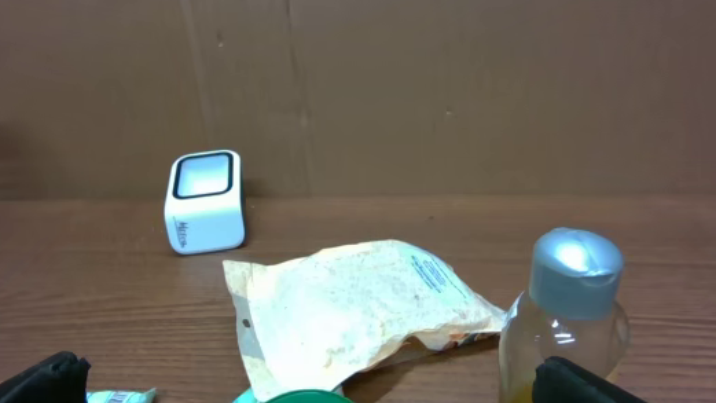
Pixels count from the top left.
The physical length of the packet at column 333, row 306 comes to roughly 189 millimeters.
